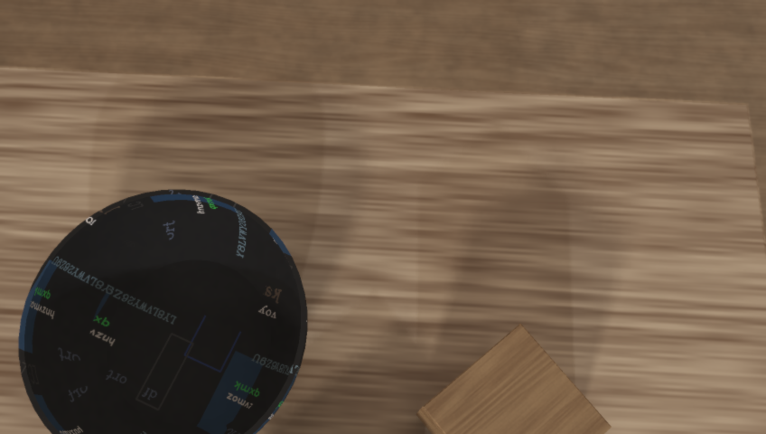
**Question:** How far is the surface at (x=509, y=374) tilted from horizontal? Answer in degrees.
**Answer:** 0

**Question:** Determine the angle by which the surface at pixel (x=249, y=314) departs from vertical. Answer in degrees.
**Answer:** 90

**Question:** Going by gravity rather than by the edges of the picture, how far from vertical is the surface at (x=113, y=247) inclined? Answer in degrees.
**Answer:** 25

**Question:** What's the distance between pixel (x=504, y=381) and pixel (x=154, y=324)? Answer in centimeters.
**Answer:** 13.1

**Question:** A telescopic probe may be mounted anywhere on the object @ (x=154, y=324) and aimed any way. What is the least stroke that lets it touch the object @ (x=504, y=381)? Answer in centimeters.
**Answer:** 4.2

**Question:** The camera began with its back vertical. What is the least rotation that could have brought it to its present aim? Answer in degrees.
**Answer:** 71

